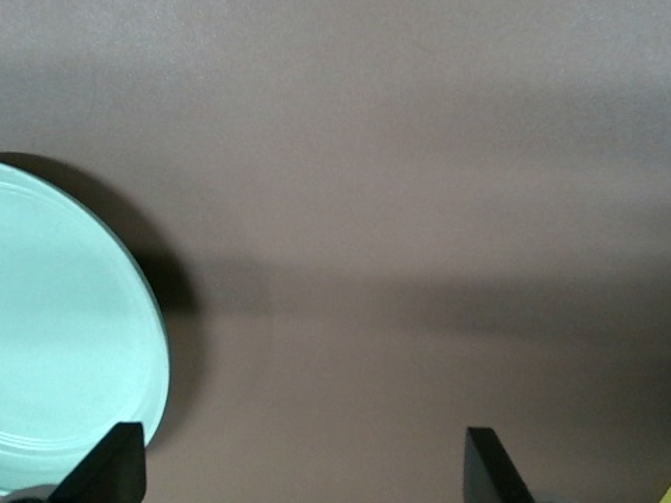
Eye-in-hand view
**Question:** How deep is the green plate located at x=13, y=328 relative to the fingertips, in the gripper's pointing direction?
(a) 642 mm
(b) 302 mm
(c) 142 mm
**Answer:** (c)

**Question:** Tell me whether the green plate located at x=13, y=328 is left or right of the end effector.
(a) left
(b) right
**Answer:** (a)

